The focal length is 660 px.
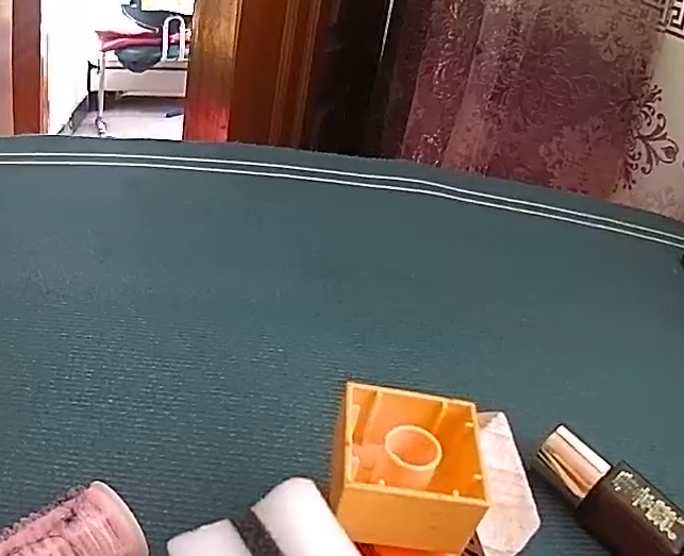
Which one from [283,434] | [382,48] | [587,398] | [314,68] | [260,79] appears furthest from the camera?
[382,48]

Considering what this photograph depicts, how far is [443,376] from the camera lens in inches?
9.87

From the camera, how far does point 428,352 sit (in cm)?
26.3

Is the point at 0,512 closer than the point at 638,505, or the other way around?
the point at 0,512

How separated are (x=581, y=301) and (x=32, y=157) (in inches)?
12.88

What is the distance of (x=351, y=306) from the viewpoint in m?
0.282

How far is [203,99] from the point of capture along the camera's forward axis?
1.560 feet

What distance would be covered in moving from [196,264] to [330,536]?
0.204 metres

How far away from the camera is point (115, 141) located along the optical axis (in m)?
0.404

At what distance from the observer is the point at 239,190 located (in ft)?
1.193

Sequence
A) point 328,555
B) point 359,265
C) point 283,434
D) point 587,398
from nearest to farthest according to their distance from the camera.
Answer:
1. point 328,555
2. point 283,434
3. point 587,398
4. point 359,265

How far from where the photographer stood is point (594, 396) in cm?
25.9

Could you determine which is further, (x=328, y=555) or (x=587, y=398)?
(x=587, y=398)

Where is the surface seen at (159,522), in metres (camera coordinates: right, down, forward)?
(-0.051, 0.067, 0.168)

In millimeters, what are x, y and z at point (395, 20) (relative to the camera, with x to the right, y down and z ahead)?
(67, -316, 752)

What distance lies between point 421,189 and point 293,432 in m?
0.235

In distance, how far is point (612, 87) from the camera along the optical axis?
56.1 centimetres

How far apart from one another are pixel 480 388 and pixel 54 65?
2.561 meters

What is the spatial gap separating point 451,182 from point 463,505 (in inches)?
12.92

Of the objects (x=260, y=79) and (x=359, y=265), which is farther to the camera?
(x=260, y=79)

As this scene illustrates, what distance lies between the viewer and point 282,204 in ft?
1.169

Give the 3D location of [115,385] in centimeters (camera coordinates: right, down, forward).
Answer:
(-7.8, 3.5, 21.3)

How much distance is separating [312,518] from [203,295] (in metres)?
0.175
